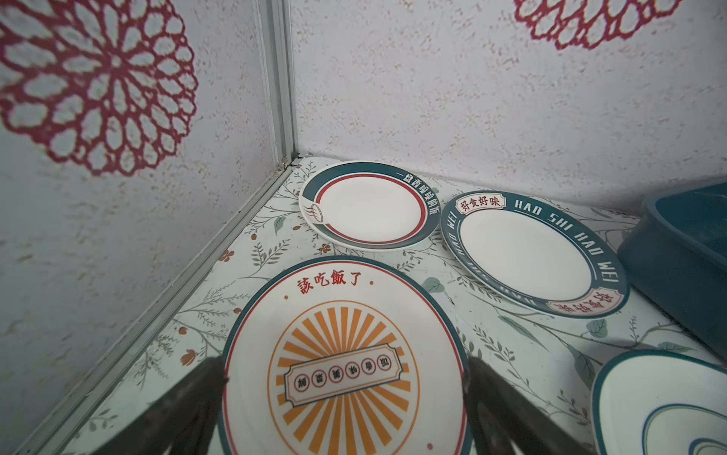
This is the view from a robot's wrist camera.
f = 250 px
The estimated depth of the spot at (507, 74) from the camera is 13.4in.
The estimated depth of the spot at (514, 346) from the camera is 8.5in.
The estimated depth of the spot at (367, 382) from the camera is 7.4in.
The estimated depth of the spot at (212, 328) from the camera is 8.5in.
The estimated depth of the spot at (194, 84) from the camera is 11.1in.
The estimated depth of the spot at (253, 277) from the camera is 10.1in.
